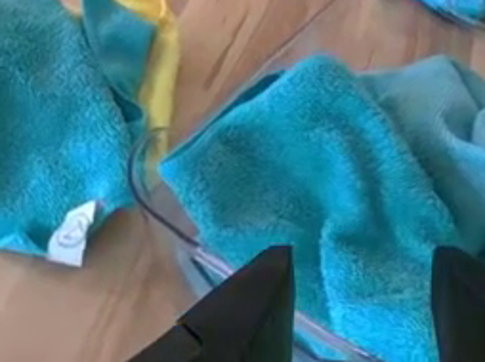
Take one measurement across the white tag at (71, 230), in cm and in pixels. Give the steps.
Real size ≈ 3.0 cm
Edges: (62, 264), (78, 207)
Size in pixels = √((78 - 62)² + (264 - 207)²) = 59 px
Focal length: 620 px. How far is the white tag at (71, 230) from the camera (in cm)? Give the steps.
Distance = focal length · real size / size in pixels = 620 · 3.0 / 59 = 31.5 cm
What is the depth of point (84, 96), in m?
0.352
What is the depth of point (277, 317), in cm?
8.3
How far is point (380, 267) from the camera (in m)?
0.260
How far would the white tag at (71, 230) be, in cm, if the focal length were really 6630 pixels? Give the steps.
Distance = focal length · real size / size in pixels = 6630 · 3.0 / 59 = 337.1 cm
